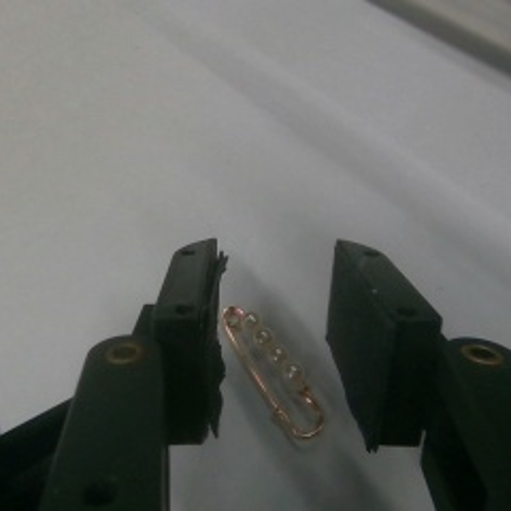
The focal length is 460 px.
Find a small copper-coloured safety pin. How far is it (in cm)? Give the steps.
Pixel: (273, 373)
Opposite edges: (237, 307), (313, 438)
Span in the image = √((313 − 237)² + (438 − 307)²) = 151 px
True span ≈ 3.8 cm
Distance = focal length × true span / span in the image = 460 × 3.8 / 151 = 11.6 cm
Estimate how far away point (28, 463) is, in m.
0.06
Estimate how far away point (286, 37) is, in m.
0.18
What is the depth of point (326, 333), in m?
0.12
